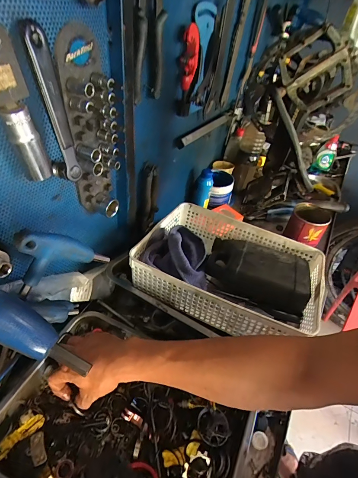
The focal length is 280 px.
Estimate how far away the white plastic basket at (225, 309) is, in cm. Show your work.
Opposite edges: (132, 247), (322, 315)
Physical size across the view ≈ 39.9 cm
Apparent size = √((322 - 132)² + (315 - 247)²) = 202 px
Distance from the camera = focal length × physical size / apparent size = 280 × 39.9 / 202 = 55.3 cm
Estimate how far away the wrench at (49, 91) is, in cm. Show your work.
Opposite edges: (29, 19), (79, 179)
Physical size across the view ≈ 18.9 cm
Apparent size = √((79 - 29)² + (179 - 19)²) = 168 px
Distance from the camera = focal length × physical size / apparent size = 280 × 18.9 / 168 = 31.5 cm
